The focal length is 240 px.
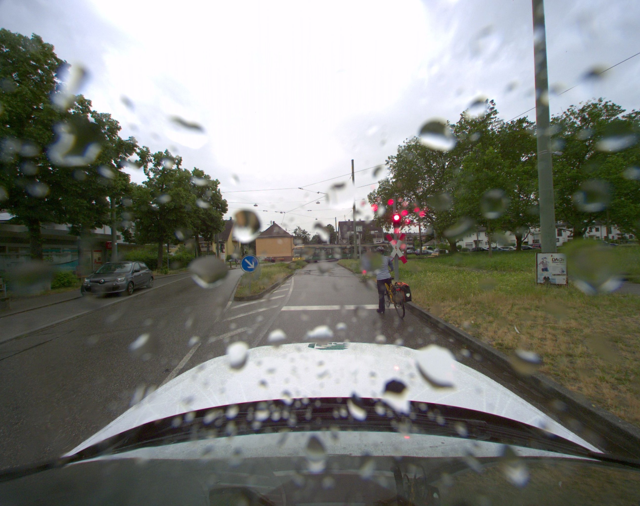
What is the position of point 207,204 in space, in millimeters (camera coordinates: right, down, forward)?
(-14521, -5768, 29775)

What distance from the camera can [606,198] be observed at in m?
26.3

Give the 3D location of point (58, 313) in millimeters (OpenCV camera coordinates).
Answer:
(-8368, 1935, 7544)

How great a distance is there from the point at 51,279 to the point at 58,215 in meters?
4.06

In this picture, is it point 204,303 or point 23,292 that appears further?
point 23,292

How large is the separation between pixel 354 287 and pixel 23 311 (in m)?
11.4

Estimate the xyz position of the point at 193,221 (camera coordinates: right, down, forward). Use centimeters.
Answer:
(-1421, -319, 2607)

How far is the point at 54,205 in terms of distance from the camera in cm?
1313

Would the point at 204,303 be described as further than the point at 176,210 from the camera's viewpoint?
No

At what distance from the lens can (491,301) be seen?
19.3ft

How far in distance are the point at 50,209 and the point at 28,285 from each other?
4.04m

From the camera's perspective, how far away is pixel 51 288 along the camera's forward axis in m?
11.6

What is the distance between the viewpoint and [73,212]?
15100 mm

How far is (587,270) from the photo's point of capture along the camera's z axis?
10572mm

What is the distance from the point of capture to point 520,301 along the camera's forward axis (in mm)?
5825

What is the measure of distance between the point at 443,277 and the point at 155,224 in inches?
929

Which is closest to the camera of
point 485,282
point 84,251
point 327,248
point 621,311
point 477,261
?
point 621,311

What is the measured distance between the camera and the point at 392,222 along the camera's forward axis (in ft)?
131

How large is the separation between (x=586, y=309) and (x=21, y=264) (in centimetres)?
2917

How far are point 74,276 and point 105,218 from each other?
172 inches

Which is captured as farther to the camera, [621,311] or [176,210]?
[176,210]

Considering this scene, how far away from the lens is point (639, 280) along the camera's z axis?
7967 mm

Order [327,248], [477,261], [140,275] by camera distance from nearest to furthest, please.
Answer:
1. [140,275]
2. [477,261]
3. [327,248]
